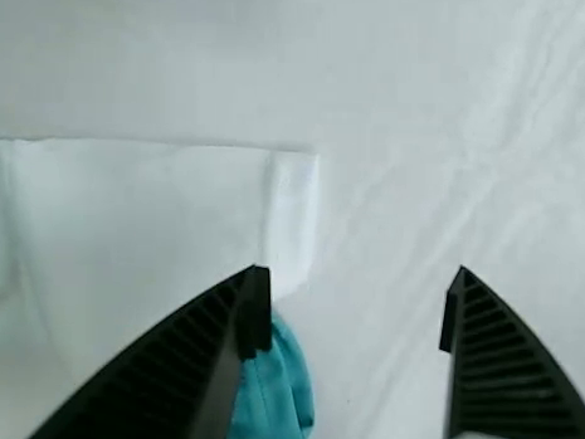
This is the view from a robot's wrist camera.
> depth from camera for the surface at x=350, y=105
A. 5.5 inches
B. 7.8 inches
B
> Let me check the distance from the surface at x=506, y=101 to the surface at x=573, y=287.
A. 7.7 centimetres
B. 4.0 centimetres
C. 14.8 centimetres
A
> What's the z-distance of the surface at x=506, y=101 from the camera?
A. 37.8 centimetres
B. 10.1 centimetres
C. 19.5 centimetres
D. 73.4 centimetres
C
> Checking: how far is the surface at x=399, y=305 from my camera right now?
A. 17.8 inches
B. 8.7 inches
B
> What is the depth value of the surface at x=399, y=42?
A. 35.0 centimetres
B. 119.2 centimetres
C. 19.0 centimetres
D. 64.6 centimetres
C
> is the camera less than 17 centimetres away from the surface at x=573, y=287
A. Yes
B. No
B
